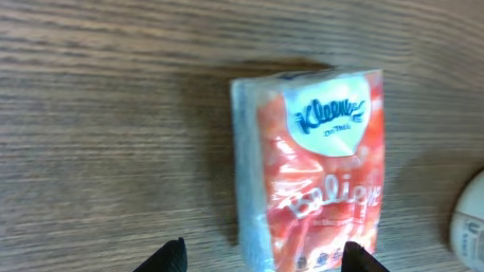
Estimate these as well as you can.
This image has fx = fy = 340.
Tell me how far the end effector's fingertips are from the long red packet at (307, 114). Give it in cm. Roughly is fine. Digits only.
5
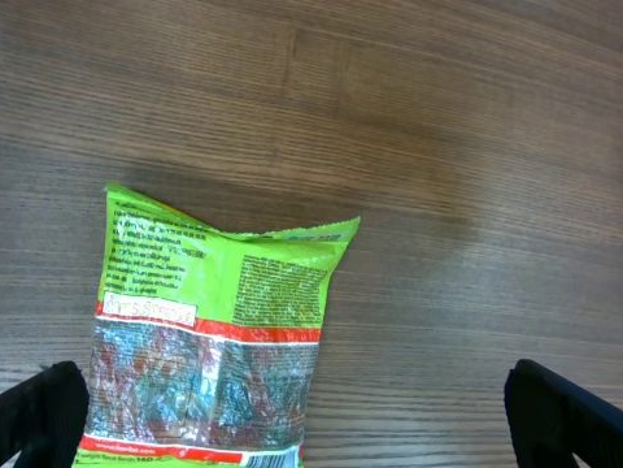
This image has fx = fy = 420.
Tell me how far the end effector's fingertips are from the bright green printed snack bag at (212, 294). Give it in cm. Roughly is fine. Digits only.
14
